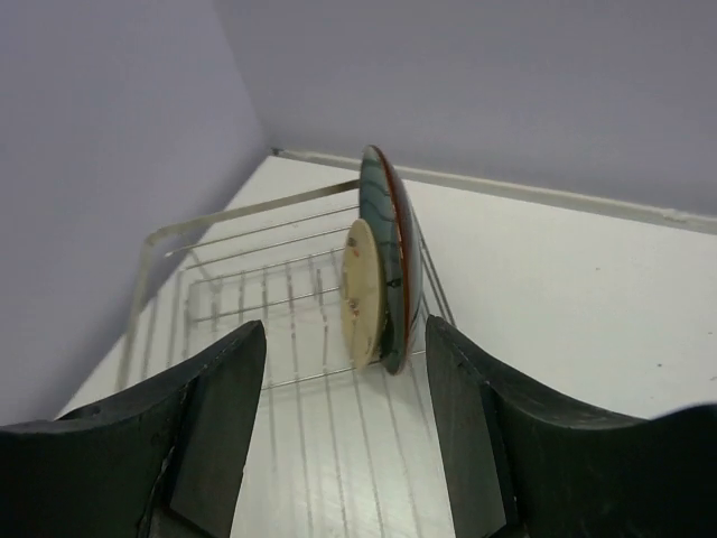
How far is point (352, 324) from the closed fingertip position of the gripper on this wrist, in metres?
0.340

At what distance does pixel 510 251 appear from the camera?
544mm

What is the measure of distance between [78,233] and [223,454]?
1.676 feet

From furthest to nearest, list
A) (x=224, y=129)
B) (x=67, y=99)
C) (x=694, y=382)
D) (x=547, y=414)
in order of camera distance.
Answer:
(x=224, y=129) → (x=67, y=99) → (x=694, y=382) → (x=547, y=414)

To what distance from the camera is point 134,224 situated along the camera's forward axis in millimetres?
577

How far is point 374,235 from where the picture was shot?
0.387m

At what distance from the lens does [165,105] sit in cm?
57.4

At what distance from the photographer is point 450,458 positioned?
0.367 feet

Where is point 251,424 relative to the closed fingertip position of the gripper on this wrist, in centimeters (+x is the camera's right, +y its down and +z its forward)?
(-2.7, 2.5, -2.0)

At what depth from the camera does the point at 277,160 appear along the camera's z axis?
29.00 inches

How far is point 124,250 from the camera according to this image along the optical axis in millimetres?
572

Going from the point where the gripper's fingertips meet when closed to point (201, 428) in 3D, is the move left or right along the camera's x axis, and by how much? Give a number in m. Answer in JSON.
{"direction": "left", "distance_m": 0.027}

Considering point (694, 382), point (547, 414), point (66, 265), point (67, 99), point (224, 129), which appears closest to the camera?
point (547, 414)

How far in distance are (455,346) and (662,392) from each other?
1.343 feet

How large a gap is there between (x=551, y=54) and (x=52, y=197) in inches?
22.14

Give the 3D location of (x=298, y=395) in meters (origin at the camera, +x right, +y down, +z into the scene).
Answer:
(-0.066, 0.130, 0.468)

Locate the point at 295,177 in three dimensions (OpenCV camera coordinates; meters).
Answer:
(-0.104, -0.150, 0.702)

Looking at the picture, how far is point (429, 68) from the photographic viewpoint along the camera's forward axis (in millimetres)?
552

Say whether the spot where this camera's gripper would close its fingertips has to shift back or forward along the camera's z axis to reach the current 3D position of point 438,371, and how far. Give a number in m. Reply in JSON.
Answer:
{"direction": "back", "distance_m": 0.021}

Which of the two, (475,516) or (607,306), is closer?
(475,516)

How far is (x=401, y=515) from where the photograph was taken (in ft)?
1.265

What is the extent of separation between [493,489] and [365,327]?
0.349 metres

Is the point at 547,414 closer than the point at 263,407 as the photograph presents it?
Yes

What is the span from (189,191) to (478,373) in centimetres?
63.5

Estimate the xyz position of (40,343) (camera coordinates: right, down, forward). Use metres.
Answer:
(-0.366, 0.081, 0.501)

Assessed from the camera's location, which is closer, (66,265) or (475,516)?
(475,516)

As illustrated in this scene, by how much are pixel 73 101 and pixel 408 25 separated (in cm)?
38.2
